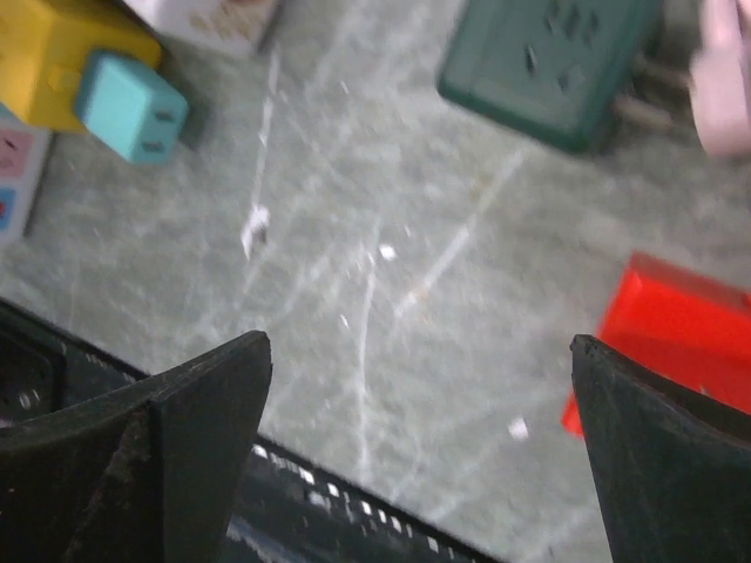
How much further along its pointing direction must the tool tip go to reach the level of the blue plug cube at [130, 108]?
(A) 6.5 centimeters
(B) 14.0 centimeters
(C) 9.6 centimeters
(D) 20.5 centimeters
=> B
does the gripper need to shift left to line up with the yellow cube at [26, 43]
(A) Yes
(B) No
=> A
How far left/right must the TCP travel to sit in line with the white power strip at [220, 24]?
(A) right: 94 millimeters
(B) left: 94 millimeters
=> B
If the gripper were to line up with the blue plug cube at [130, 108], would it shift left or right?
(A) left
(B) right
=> A
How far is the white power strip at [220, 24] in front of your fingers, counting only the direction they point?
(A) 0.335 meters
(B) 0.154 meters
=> B
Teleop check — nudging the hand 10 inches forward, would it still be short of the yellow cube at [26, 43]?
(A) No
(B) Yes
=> A
